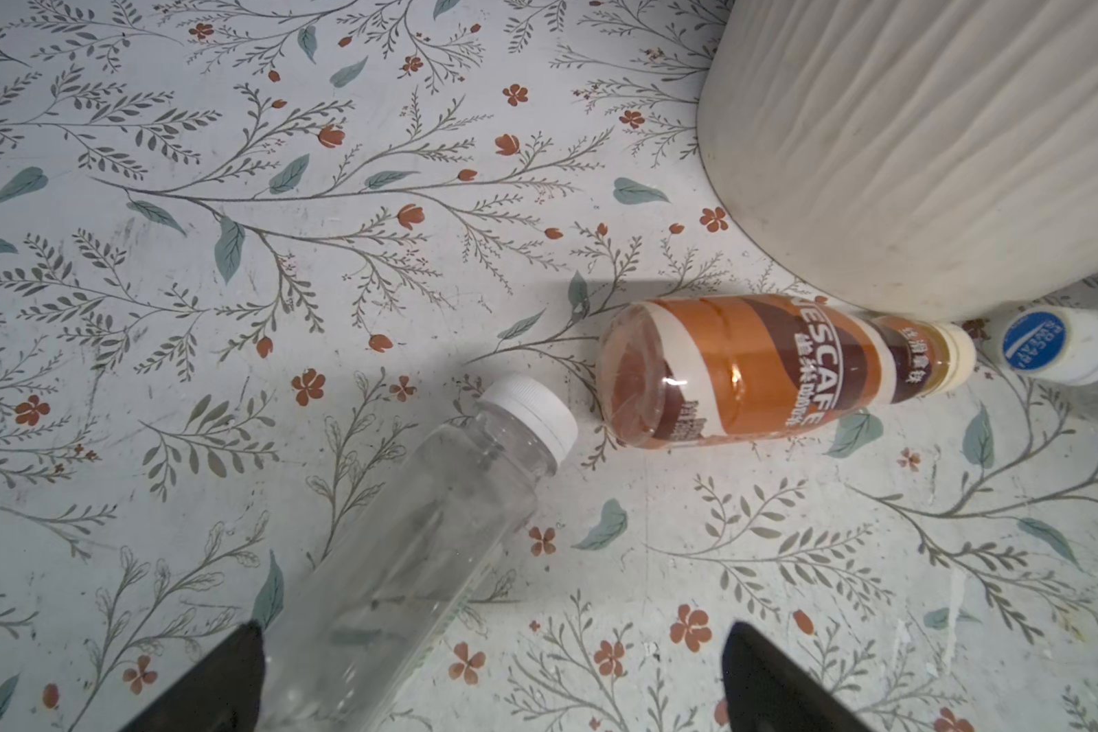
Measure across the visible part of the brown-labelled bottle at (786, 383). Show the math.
True size ~ 5.1 cm
Endpoints: (780, 295), (790, 435)
Size in pixels = sqrt((790 - 780)**2 + (435 - 295)**2) = 140 px
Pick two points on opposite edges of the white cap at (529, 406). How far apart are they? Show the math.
True size ~ 3.5 cm
Endpoints: (498, 380), (572, 443)
Size in pixels = sqrt((572 - 498)**2 + (443 - 380)**2) = 97 px
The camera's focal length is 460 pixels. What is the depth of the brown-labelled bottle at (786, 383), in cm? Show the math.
Depth = focal length * true size / size in pixels = 460 * 5.1 / 140 = 16.8 cm
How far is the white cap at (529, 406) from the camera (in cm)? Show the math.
Depth = focal length * true size / size in pixels = 460 * 3.5 / 97 = 16.6 cm
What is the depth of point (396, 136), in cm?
27.8
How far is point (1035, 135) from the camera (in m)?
0.15
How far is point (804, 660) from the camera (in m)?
0.19
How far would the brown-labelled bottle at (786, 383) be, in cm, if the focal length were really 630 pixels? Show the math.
Depth = focal length * true size / size in pixels = 630 * 5.1 / 140 = 22.9 cm
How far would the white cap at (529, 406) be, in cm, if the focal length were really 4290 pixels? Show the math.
Depth = focal length * true size / size in pixels = 4290 * 3.5 / 97 = 154.8 cm
